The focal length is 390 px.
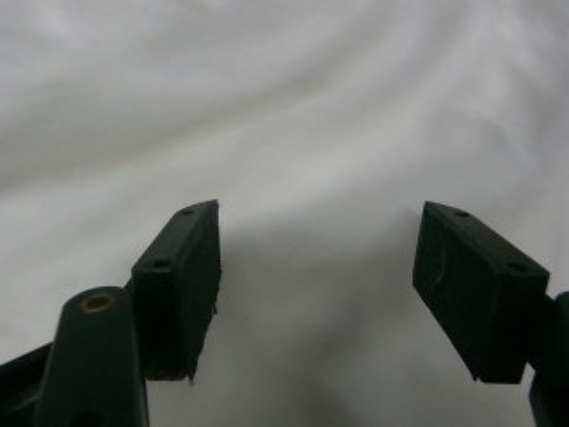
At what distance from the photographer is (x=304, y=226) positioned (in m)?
0.143

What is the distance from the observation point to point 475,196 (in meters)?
0.156

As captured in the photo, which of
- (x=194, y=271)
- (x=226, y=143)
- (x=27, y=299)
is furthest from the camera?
(x=226, y=143)

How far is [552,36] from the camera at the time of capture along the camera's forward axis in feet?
0.728

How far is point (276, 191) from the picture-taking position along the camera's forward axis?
15.3 cm

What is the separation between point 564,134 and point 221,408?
0.187 m

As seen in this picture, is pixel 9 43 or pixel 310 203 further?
pixel 9 43

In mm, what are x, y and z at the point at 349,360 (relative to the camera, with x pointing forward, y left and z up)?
(122, -20, -46)

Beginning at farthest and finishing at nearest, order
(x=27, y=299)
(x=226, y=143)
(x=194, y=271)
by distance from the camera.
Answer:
(x=226, y=143) → (x=27, y=299) → (x=194, y=271)

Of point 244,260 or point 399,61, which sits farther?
point 399,61

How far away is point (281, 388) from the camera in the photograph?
0.117 m

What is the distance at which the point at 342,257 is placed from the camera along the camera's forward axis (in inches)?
5.44

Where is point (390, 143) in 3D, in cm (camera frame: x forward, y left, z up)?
(16.9, -4.6, 3.1)

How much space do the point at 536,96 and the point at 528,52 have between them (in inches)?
1.50

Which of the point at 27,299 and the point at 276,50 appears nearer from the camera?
the point at 27,299

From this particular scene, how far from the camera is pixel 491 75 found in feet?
0.656

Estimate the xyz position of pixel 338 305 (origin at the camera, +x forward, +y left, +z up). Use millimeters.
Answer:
(131, -18, -31)

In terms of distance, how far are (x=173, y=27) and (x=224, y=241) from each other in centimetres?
13.4

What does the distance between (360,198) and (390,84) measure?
0.075 meters

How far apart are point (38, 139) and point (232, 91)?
0.086 metres

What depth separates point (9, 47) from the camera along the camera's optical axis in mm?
191

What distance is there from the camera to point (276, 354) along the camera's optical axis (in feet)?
0.399

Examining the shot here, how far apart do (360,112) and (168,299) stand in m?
0.139
